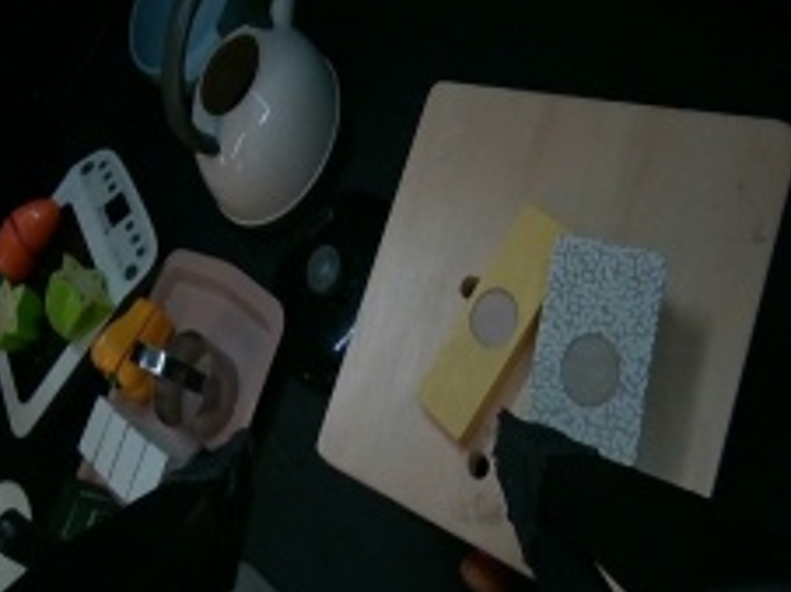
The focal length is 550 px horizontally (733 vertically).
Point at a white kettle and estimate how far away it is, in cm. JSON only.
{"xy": [260, 120], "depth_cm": 38.9}
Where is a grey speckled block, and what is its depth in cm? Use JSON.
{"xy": [596, 331], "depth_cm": 17.8}
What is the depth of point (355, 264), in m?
0.38
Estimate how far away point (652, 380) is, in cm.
19.5
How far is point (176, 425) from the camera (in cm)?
38.9
